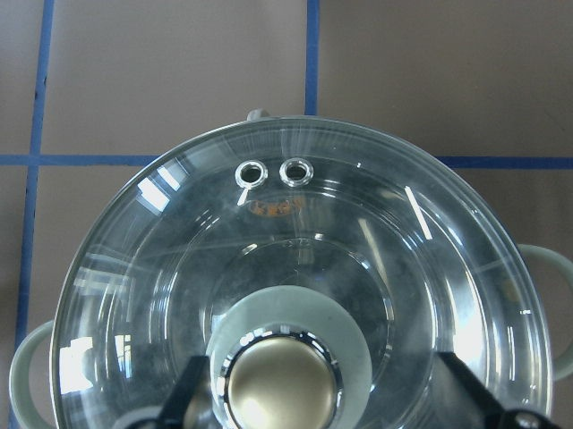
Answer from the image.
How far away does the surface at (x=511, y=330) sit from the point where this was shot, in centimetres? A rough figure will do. around 20 centimetres
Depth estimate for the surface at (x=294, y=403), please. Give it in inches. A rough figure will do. around 6 inches
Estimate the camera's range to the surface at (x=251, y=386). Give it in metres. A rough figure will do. around 0.15 metres
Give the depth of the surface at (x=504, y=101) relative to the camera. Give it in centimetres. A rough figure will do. around 34 centimetres
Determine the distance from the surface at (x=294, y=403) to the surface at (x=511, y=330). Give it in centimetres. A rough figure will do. around 12 centimetres
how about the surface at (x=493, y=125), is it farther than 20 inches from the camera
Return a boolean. false
